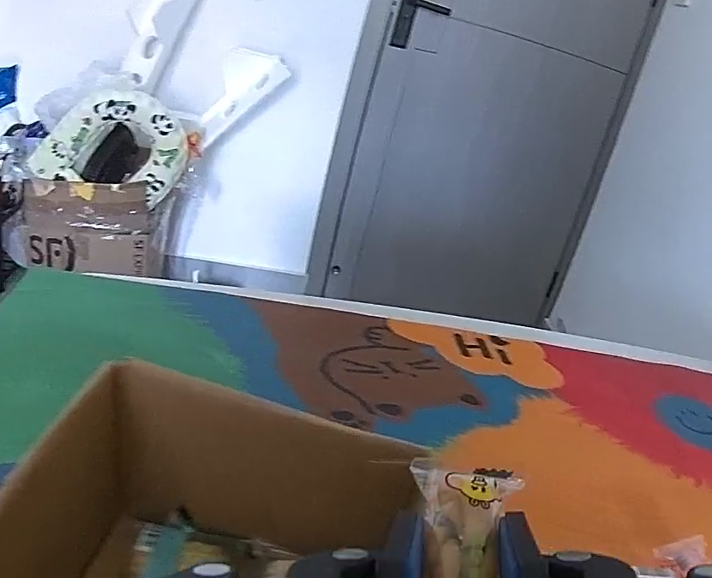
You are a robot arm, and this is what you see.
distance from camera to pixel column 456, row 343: 1.8 feet
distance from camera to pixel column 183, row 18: 5.2 feet
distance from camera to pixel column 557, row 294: 6.8 feet
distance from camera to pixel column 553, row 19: 5.6 feet
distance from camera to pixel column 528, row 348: 1.9 feet
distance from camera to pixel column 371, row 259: 6.6 feet
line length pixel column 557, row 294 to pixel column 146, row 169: 4.4 feet
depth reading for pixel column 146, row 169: 5.1 feet
